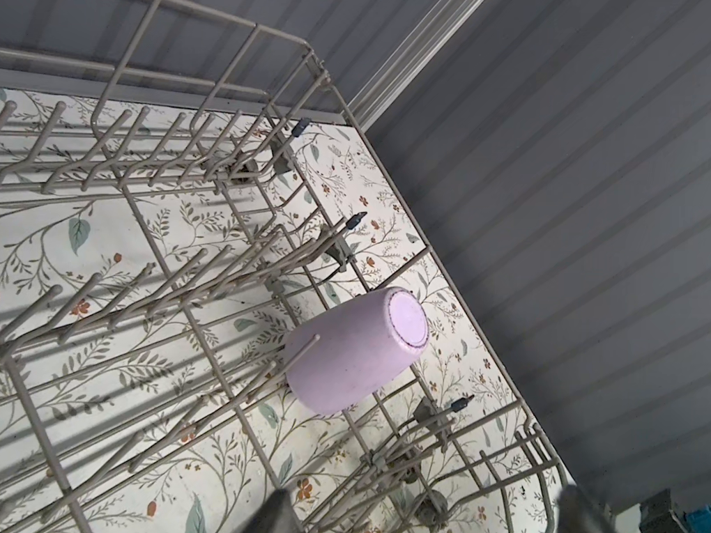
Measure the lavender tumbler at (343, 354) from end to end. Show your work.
Physical size: about 12.1 cm
Edge pixels: (289, 385), (423, 311)
Size in pixels = sqrt((423 - 289)^2 + (385 - 311)^2) = 153 px
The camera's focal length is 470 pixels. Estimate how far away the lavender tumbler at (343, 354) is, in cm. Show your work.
Depth = focal length * physical size / size in pixels = 470 * 12.1 / 153 = 37.2 cm
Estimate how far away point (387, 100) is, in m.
0.81
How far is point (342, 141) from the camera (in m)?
0.74
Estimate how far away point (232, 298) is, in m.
0.44
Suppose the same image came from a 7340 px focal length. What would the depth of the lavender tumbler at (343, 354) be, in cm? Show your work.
Depth = focal length * physical size / size in pixels = 7340 * 12.1 / 153 = 580.5 cm
